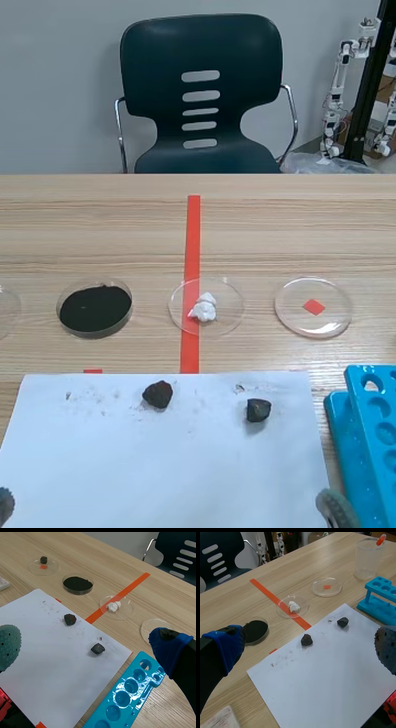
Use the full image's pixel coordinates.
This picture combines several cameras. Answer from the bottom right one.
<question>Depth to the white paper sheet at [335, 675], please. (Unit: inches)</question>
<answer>12 in.</answer>
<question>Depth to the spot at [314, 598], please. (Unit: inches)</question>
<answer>18 in.</answer>
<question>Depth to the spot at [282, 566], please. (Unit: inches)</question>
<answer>24 in.</answer>
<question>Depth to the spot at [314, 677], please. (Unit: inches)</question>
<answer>12 in.</answer>
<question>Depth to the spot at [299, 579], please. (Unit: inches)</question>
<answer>21 in.</answer>
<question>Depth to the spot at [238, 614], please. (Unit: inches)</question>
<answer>18 in.</answer>
